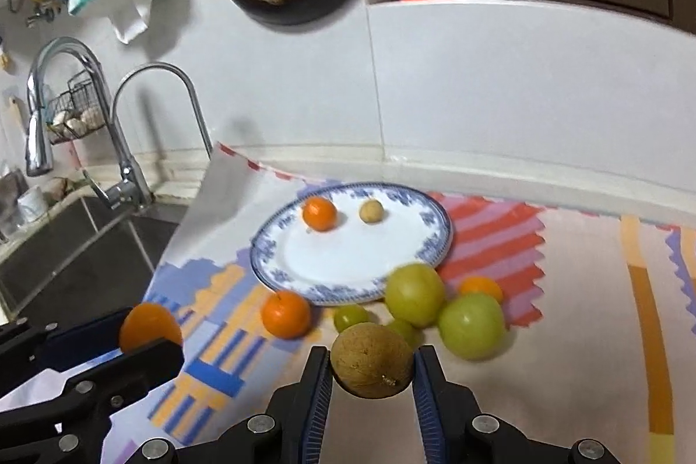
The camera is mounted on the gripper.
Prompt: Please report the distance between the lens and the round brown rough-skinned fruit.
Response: From the lens, the round brown rough-skinned fruit is about 11 cm away.

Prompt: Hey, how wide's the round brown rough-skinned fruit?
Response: The true width of the round brown rough-skinned fruit is 3 cm.

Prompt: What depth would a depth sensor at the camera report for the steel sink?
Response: The range from the camera to the steel sink is 51 cm.

